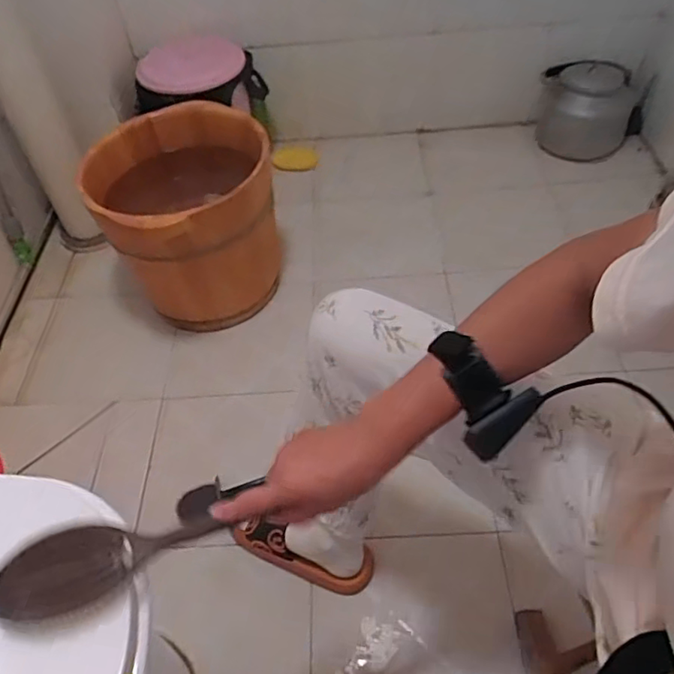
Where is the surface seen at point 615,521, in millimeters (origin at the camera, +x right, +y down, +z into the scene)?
(235, 156, 495)

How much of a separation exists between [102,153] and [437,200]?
835mm

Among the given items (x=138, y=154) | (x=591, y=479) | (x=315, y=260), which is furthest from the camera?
(x=315, y=260)

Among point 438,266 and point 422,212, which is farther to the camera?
point 422,212

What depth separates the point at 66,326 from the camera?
1.253 metres

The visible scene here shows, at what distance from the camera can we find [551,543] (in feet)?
1.843

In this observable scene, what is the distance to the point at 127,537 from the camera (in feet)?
1.686

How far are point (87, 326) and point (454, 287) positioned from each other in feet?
2.609

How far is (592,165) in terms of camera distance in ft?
5.223

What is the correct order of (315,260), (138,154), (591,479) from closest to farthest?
(591,479) → (138,154) → (315,260)

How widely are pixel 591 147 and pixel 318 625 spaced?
1.379 m

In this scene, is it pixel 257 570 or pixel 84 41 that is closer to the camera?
pixel 257 570

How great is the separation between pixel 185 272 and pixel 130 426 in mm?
301

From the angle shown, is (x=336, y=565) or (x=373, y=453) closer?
(x=373, y=453)

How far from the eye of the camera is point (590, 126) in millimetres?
1548

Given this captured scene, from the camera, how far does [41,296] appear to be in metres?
1.339

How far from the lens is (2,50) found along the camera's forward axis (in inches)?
46.62

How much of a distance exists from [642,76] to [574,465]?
1375 millimetres

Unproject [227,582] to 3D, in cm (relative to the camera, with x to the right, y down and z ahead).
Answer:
(-16.9, 37.7, 89.9)

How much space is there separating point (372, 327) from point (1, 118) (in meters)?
1.087

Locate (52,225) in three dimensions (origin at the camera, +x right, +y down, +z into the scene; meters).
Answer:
(-0.673, -0.264, 1.388)

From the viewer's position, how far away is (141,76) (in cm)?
133.1

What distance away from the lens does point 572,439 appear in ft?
1.817
